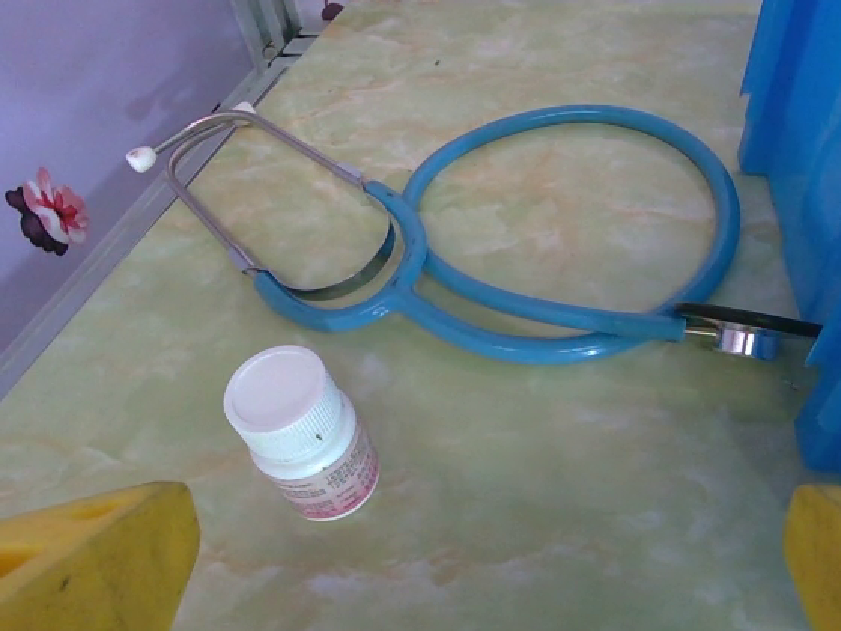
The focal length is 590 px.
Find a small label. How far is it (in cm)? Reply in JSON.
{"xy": [325, 496], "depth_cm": 15.9}
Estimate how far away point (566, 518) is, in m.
0.165
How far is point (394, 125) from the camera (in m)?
0.311
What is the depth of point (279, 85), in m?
0.354
